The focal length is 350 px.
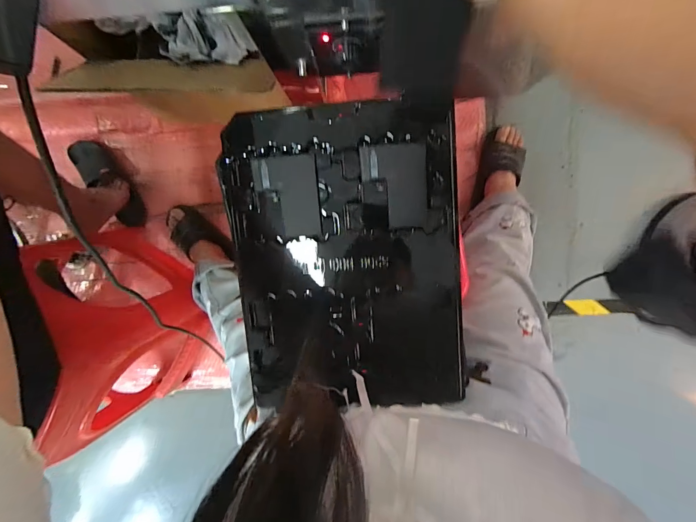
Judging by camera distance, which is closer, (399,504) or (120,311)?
(399,504)

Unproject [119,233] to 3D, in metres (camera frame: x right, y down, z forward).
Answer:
(-0.579, -0.071, 0.881)

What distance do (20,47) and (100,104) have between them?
0.906 m

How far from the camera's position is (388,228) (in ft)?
1.088

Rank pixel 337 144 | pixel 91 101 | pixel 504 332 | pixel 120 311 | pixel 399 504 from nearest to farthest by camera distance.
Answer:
pixel 399 504, pixel 337 144, pixel 504 332, pixel 120 311, pixel 91 101

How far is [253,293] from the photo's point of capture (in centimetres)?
34.3

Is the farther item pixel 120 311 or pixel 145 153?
pixel 145 153

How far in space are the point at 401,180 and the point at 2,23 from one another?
0.268m

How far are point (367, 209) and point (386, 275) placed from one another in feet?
0.217

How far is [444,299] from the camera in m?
0.335

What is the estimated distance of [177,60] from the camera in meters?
0.599

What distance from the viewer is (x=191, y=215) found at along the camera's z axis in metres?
0.936

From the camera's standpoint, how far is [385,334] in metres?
0.348

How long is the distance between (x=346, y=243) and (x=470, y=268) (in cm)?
30.6

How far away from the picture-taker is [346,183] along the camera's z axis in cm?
32.7

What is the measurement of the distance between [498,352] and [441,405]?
15.4 centimetres

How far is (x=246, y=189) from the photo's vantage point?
13.06 inches

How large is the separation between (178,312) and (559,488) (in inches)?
31.77

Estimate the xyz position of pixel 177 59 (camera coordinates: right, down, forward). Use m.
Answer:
(-0.294, -0.346, 0.598)

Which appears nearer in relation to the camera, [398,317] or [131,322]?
[398,317]

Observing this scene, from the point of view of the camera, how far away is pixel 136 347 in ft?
2.160

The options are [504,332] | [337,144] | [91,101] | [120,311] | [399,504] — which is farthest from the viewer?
[91,101]

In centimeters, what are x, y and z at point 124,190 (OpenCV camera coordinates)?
(-60.8, -19.1, 94.6)
